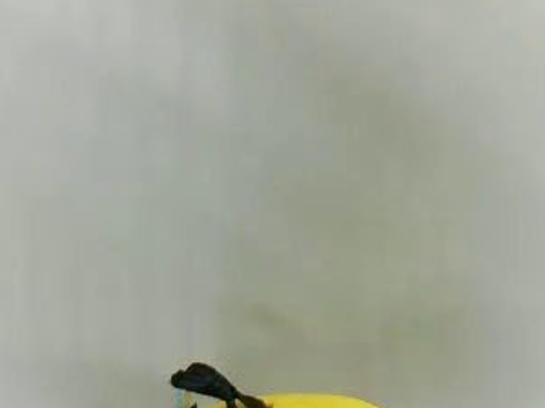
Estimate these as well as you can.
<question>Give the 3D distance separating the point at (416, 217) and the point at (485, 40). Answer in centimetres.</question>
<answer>5.0</answer>
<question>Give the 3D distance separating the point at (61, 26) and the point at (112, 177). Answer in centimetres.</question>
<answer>4.2</answer>
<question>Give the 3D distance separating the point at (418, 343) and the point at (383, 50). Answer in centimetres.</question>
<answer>8.3</answer>
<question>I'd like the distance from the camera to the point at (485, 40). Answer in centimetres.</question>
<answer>16.0</answer>
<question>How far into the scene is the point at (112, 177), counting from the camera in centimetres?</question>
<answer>17.3</answer>
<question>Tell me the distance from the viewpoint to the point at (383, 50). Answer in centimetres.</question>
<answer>16.2</answer>
